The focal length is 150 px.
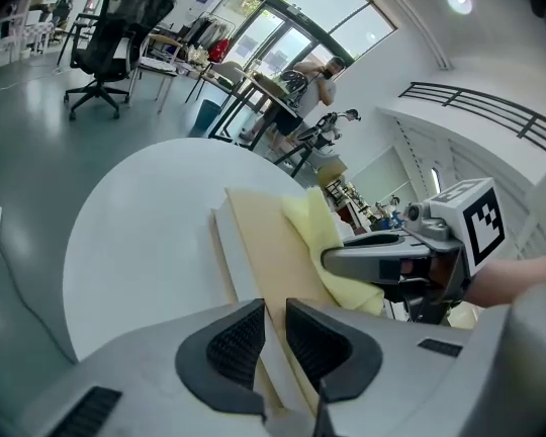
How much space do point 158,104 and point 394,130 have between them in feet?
16.847

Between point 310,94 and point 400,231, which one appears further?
point 310,94

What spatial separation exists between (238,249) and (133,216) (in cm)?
10.2

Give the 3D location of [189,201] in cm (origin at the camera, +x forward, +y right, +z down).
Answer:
(16.2, -9.5, -2.0)

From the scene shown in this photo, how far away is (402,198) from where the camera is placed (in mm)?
4388

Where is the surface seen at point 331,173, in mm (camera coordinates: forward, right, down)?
(4234, 1692, -1324)

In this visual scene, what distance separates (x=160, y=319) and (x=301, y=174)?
325.1cm

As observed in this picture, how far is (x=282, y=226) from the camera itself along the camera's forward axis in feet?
0.553

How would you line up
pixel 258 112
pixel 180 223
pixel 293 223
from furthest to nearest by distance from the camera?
pixel 258 112 > pixel 293 223 > pixel 180 223

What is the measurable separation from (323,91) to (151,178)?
2.171 meters

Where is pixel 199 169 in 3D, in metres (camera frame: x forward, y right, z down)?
(0.201, -0.104, -0.071)

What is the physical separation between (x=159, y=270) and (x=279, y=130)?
7.270 ft

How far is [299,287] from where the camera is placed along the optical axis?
0.133 metres

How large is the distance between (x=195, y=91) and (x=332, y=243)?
3.199 meters

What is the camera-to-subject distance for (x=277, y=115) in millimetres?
1752

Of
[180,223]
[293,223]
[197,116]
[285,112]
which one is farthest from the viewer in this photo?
[285,112]

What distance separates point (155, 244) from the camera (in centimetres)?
11.4

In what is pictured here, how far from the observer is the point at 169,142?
18.3cm

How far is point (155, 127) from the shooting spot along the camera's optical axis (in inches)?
40.94

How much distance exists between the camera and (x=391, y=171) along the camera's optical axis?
394.3 cm

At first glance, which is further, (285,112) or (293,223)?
(285,112)

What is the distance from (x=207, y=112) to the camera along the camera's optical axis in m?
1.393

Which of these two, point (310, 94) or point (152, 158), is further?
point (310, 94)
